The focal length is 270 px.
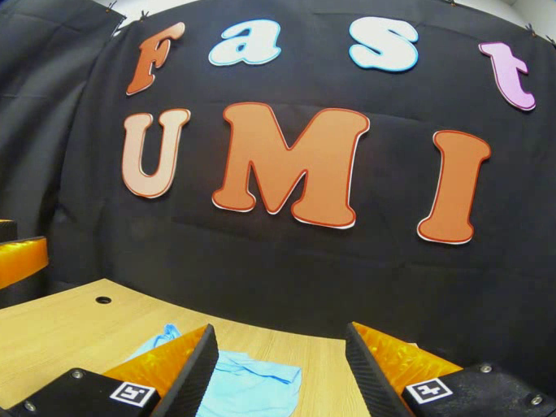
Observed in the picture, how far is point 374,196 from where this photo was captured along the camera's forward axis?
552mm

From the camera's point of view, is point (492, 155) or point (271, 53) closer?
point (492, 155)

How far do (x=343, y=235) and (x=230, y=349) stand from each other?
40.4 cm

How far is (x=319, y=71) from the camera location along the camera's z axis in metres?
0.578

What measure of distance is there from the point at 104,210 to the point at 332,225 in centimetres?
73.2

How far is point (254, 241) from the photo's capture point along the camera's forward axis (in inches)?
24.62

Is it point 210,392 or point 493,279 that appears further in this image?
point 493,279

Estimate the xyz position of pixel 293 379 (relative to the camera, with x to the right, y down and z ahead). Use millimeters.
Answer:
(33, 387, 418)

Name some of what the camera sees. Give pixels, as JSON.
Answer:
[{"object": "wooden table", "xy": [31, 336]}]

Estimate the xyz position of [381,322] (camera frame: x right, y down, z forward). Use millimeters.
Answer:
(268, 329, 574)

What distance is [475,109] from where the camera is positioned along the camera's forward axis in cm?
48.3

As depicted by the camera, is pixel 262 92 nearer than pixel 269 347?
No

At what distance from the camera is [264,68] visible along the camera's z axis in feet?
2.004

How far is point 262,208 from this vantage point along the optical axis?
61.2 centimetres

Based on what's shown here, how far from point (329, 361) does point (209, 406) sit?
31.8cm

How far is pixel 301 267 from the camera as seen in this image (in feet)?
1.986

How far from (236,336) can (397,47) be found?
3.197ft

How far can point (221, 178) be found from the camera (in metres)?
0.637
